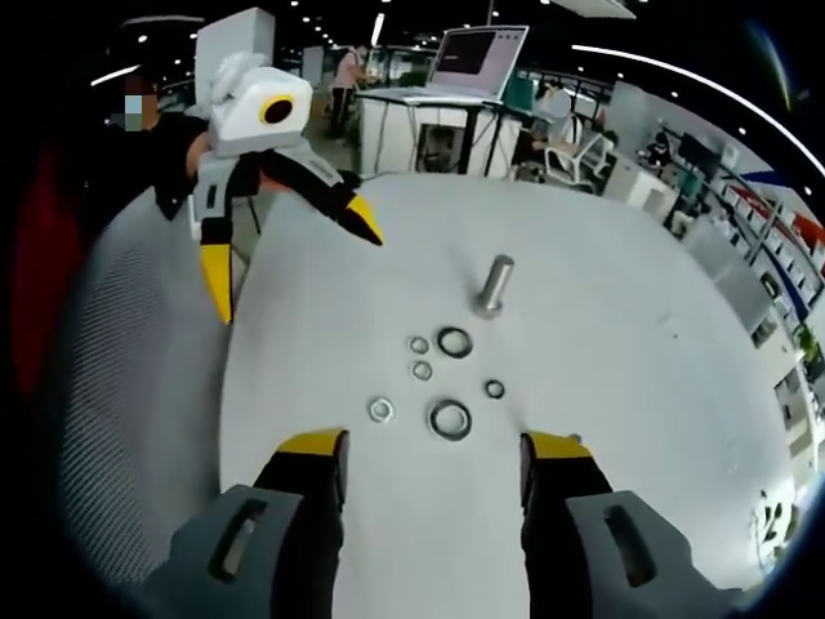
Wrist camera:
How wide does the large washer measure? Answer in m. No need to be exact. 0.03 metres
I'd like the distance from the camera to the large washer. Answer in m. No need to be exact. 0.20 metres
